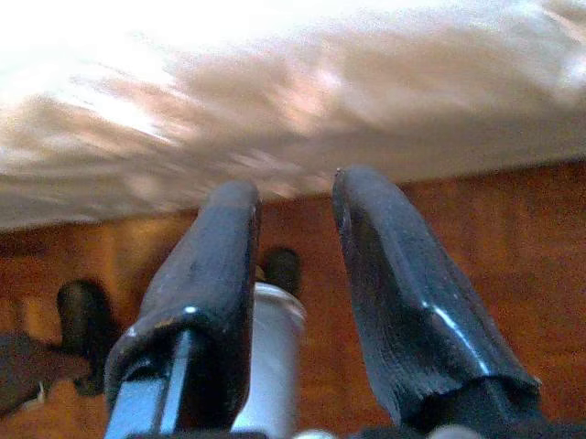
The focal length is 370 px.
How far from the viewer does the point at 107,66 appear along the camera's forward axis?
24.4 cm

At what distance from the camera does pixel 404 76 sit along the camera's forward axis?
0.251 metres

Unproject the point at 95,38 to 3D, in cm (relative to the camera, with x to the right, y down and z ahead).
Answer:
(-12.7, -11.7, 23.9)

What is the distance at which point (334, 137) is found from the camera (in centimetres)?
30.2

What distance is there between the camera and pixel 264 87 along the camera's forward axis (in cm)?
25.3

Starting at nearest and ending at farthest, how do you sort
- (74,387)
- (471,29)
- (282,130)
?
(471,29) < (282,130) < (74,387)

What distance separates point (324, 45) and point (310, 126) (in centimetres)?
6.4

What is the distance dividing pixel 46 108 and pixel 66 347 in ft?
1.837

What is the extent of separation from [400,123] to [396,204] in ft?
0.783

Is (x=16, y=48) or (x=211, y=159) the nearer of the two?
(x=16, y=48)

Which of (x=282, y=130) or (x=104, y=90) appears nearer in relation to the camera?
(x=104, y=90)

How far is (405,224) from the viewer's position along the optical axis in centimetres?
6.7

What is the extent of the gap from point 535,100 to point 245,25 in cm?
22.6

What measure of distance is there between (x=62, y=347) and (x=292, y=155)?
1.958 ft

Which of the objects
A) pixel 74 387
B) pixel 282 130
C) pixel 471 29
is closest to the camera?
pixel 471 29

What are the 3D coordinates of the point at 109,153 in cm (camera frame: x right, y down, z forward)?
(-14.5, -5.2, 29.5)

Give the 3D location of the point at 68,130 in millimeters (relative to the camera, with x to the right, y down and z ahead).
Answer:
(-164, -65, 271)

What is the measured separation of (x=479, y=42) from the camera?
24.0 cm

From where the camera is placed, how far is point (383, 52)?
242mm

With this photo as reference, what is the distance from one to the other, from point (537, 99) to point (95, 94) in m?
0.329

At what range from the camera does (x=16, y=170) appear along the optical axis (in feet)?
0.985

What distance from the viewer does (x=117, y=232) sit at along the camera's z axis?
2.217ft

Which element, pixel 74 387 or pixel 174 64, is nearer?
pixel 174 64
